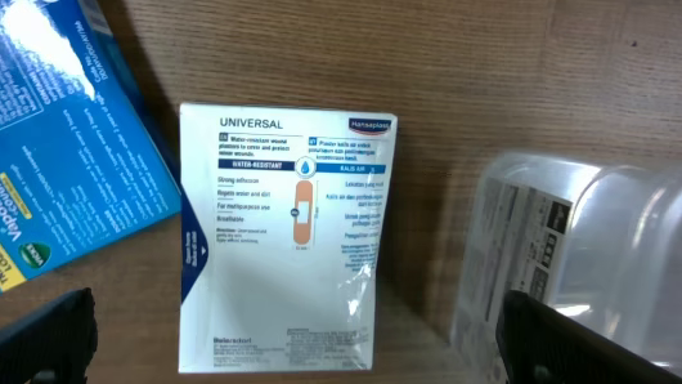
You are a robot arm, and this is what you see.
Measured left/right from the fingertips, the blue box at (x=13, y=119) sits ten centimetres to the left.
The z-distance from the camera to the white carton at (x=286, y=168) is fifteen centimetres.
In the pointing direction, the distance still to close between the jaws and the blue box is seven centimetres.
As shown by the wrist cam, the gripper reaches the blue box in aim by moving up.
